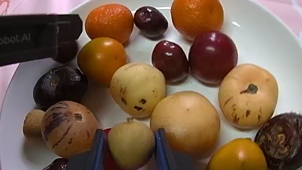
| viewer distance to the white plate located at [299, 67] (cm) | 13.9 |
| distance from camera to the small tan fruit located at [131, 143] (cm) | 11.1 |
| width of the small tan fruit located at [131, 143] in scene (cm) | 2.5 |
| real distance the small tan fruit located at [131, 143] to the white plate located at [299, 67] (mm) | 140 |
